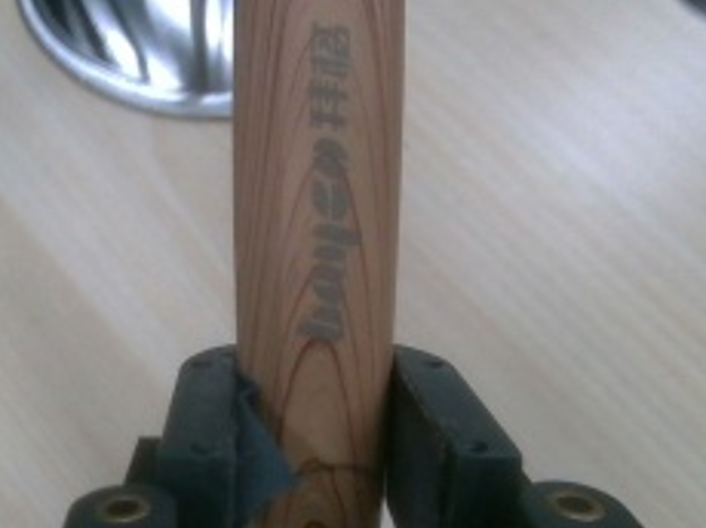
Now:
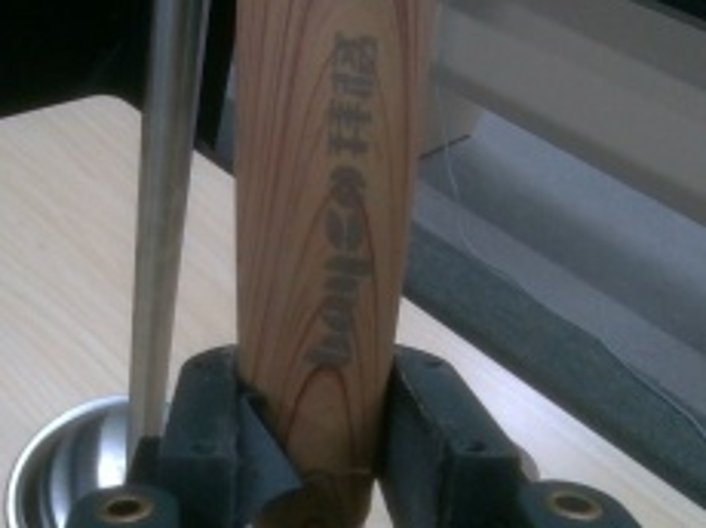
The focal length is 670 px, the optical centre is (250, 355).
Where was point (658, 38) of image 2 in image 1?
out of view
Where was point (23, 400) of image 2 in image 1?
out of view
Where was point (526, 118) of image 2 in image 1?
out of view
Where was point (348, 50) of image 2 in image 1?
moved
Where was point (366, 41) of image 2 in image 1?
moved
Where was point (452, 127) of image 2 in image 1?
out of view
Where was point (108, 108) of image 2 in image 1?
out of view
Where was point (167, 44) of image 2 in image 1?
out of view
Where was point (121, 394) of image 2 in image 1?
out of view
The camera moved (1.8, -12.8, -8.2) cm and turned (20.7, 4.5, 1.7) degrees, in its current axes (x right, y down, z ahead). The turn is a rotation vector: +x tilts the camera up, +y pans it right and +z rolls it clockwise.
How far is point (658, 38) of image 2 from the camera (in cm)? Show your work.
Same point in image 1: out of view, so can't triangulate
Depth: about 133.3 cm
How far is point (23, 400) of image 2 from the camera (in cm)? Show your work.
Same point in image 1: out of view, so can't triangulate
Depth: about 42.3 cm
